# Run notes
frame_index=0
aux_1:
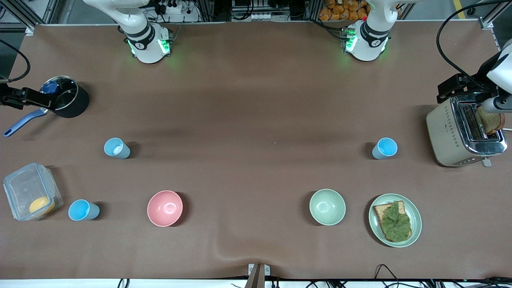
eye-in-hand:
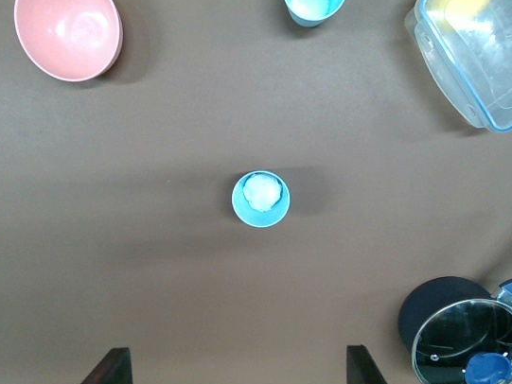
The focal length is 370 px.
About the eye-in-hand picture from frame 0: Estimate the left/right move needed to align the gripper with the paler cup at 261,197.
10 millimeters to the right
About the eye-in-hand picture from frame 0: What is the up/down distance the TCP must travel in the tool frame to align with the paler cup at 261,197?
45 millimeters up
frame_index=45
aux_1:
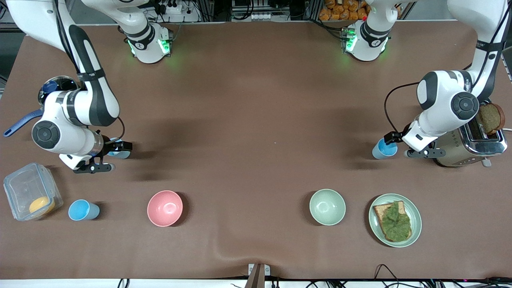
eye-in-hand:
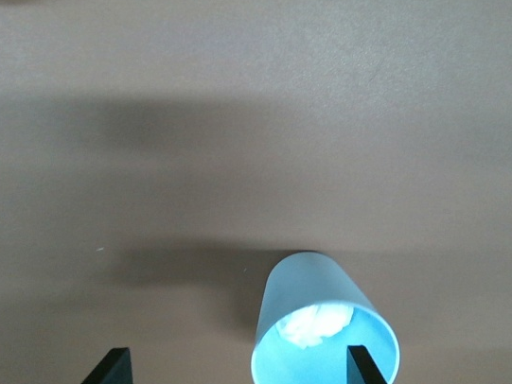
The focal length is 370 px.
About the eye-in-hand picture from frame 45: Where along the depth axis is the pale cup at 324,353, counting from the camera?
234 millimeters
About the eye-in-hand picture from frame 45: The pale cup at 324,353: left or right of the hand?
right
